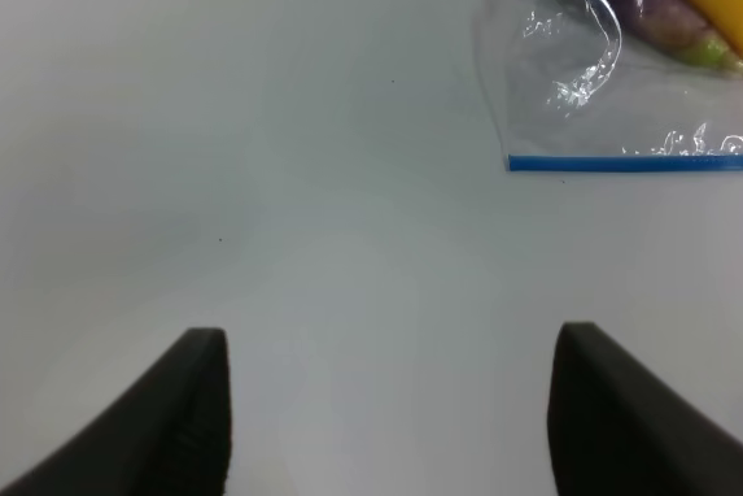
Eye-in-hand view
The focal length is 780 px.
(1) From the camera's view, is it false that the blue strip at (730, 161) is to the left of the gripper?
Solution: yes
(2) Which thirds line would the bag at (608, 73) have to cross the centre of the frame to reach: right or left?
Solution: left
